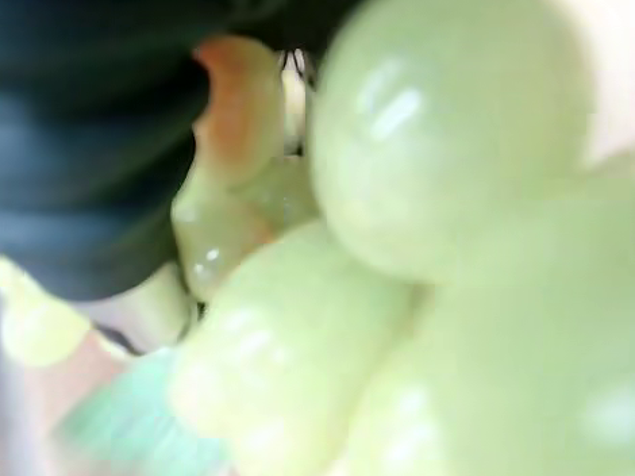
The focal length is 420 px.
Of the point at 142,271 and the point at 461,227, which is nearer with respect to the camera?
the point at 461,227

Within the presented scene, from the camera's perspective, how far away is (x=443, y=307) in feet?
0.186

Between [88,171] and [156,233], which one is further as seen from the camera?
[156,233]

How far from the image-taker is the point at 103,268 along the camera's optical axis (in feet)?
0.231

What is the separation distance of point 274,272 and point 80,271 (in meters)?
0.034

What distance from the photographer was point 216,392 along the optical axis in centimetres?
6.3

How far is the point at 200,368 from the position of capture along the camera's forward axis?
65 millimetres

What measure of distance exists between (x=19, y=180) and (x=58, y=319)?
73 millimetres

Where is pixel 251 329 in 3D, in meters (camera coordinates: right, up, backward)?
(-0.010, -0.013, -0.061)

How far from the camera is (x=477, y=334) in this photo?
0.052 m

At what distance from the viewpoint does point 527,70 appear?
2.08 inches

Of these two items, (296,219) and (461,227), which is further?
(296,219)

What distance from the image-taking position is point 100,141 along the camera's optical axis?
51 mm

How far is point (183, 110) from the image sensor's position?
0.188 feet

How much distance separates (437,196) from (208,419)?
4.8 centimetres

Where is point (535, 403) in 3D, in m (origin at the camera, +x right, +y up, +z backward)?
(0.022, -0.017, -0.045)

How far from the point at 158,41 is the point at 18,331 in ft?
0.316
